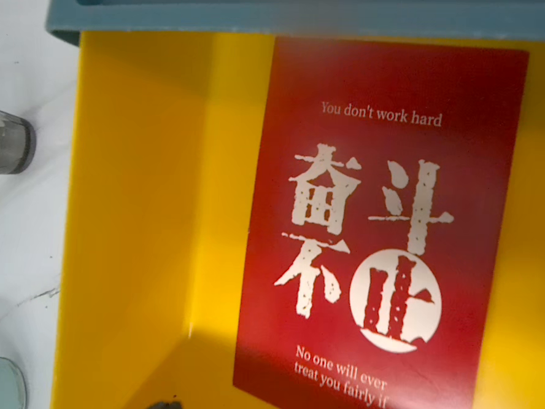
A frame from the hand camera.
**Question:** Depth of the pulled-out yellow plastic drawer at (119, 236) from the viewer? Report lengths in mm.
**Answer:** Depth: 173 millimeters.

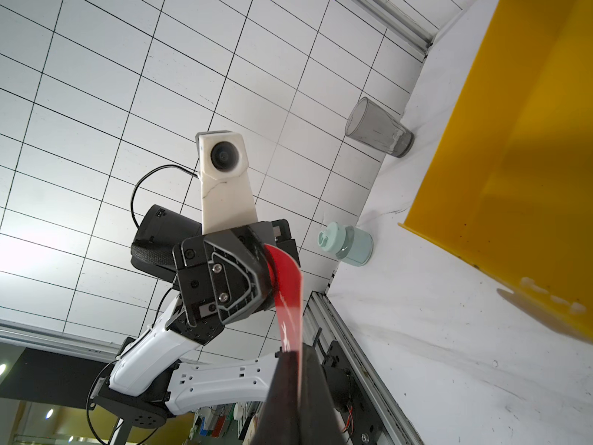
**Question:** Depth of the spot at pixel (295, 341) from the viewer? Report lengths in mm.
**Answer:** Depth: 88 millimeters.

